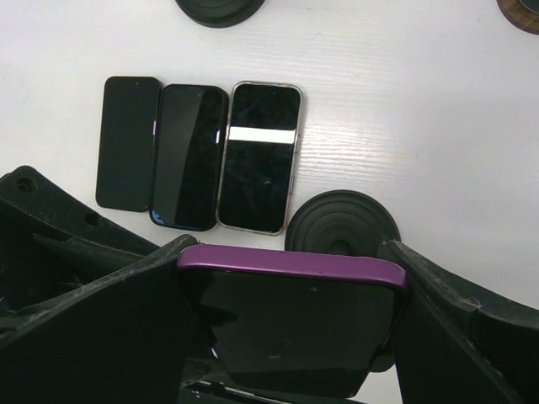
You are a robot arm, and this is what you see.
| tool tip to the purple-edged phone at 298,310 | 40 mm |
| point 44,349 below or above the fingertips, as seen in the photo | below |
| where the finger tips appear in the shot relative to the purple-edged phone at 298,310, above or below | above |
